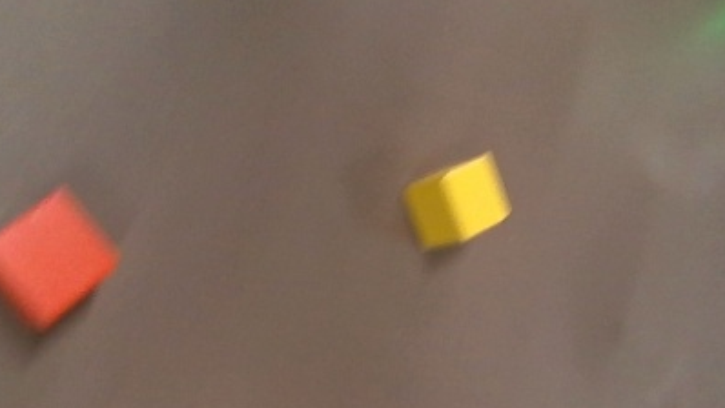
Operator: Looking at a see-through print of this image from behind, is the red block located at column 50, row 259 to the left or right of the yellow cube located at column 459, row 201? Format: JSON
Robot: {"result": "right"}
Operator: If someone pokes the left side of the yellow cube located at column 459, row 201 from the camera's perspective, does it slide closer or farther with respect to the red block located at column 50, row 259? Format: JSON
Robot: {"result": "farther"}
